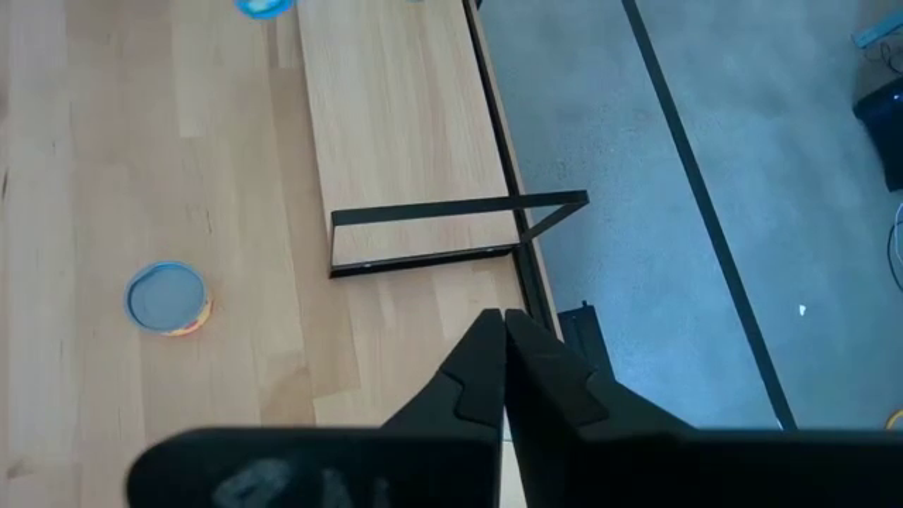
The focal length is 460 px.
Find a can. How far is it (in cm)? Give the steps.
Pixel: (167, 295)
Edges: (167, 261), (167, 335)
Size in the image = 335 - 261 = 74 px
Real size ≈ 6.5 cm
Depth = focal length · real size / size in the image = 460 · 6.5 / 74 = 40.4 cm
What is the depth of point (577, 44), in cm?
183.8
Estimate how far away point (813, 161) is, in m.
2.006
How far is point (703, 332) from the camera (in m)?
1.605
